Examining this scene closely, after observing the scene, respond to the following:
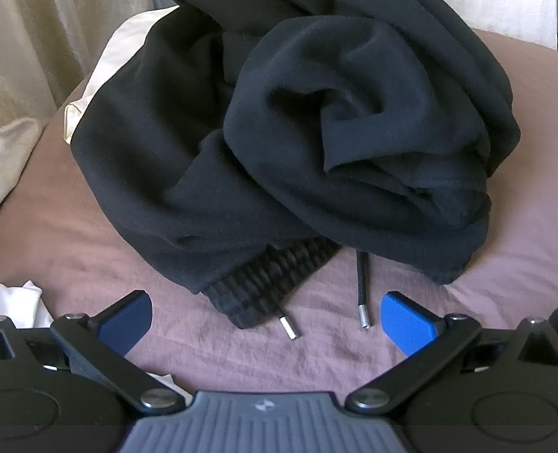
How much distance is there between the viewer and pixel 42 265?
0.33 meters

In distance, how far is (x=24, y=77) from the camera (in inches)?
18.99

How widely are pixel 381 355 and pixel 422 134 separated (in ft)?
0.53

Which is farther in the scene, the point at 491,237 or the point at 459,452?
the point at 491,237

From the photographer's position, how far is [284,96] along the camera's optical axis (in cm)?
23.5

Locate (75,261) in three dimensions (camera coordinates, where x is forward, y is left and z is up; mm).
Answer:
(325, 205, -36)

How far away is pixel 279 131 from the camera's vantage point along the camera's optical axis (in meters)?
0.24

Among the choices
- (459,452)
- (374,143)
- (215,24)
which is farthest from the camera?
(215,24)

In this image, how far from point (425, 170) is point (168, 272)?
20.4 centimetres

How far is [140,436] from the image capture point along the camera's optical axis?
0.05 m

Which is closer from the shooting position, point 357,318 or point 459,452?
point 459,452

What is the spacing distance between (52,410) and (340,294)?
0.25 m

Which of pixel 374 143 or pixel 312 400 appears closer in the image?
pixel 312 400

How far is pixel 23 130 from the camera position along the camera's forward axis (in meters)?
0.41

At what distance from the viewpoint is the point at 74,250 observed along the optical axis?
0.33 m

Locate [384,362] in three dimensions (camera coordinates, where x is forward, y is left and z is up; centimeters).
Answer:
(25.3, -8.0, -10.3)

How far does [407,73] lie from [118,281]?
29.4 cm

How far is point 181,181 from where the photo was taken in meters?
0.26

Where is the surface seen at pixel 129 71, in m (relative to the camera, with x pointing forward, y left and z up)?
(0.288, 0.135, 0.141)

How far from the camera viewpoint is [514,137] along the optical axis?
267 millimetres

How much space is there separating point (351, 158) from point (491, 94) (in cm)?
14.2

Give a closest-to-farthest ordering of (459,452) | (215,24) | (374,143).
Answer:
1. (459,452)
2. (374,143)
3. (215,24)

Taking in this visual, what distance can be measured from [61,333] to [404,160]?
0.23m
